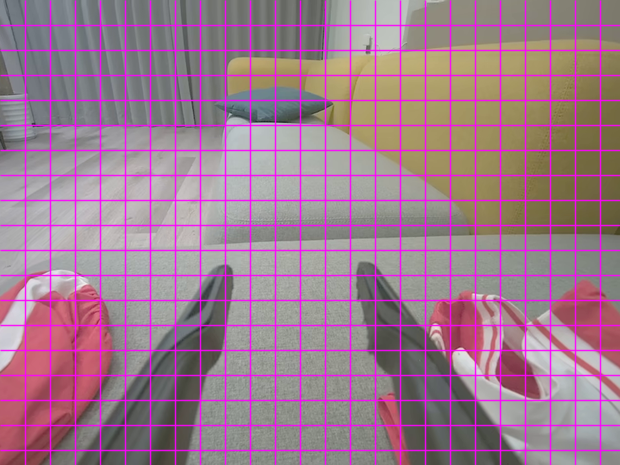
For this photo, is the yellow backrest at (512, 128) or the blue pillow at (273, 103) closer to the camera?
Should be the yellow backrest.

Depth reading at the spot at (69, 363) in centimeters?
Looks like 20.4 cm.

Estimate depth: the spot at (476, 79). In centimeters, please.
Roughly 75.8 cm from the viewpoint.

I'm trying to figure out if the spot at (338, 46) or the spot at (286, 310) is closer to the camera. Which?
Going with the spot at (286, 310).

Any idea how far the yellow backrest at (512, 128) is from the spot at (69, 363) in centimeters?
Roughly 77.8 cm in a straight line.

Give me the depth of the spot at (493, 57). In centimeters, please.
I'd say 73.8 cm.

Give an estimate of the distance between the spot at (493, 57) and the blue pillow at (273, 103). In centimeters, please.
Roughly 109.7 cm.

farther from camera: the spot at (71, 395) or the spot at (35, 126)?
Looks like the spot at (35, 126).

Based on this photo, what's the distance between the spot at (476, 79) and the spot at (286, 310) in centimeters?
Somewhere around 75.0 cm.

